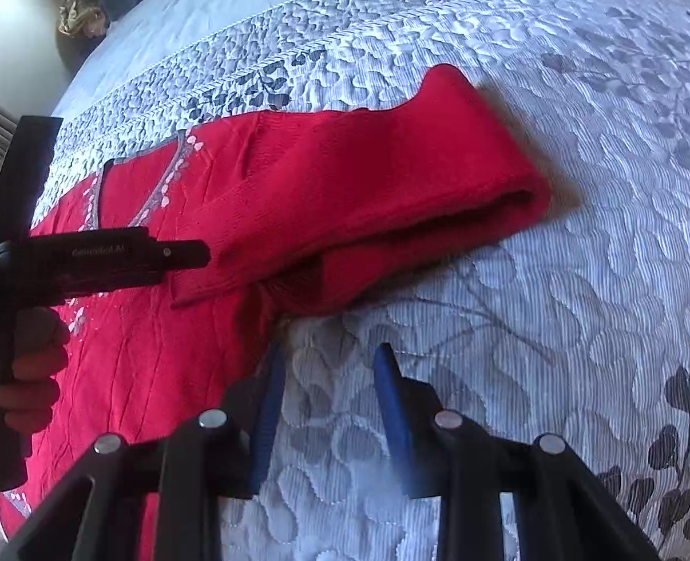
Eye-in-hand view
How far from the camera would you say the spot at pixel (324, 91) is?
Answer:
26.8 cm
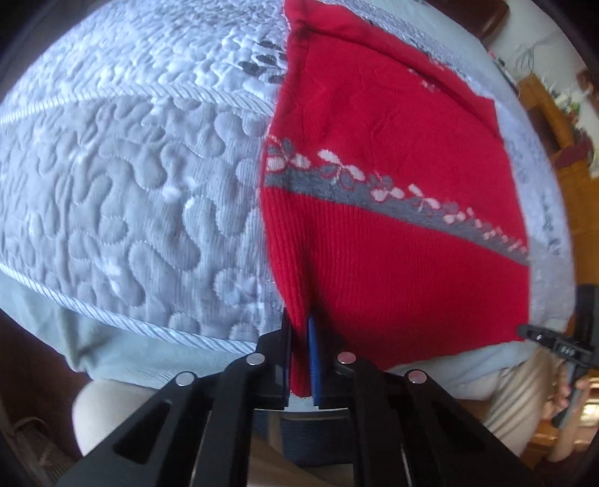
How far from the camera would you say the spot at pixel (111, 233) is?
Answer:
10.5 cm
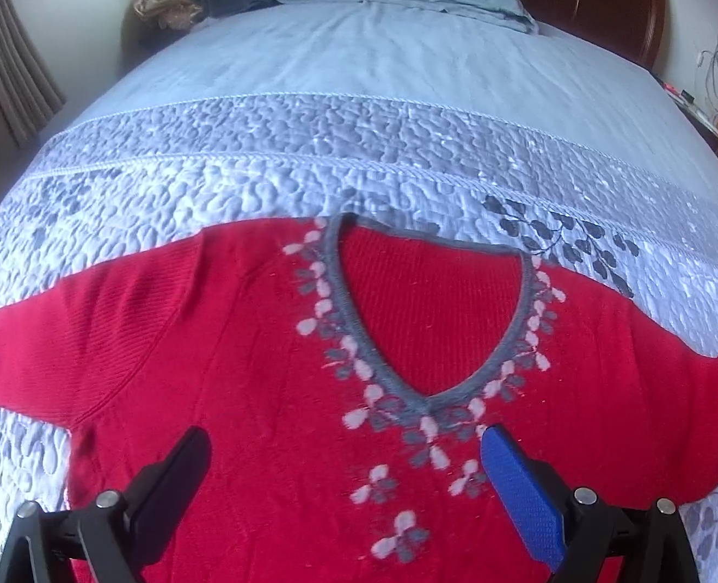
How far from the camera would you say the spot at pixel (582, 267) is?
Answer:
25.9 cm
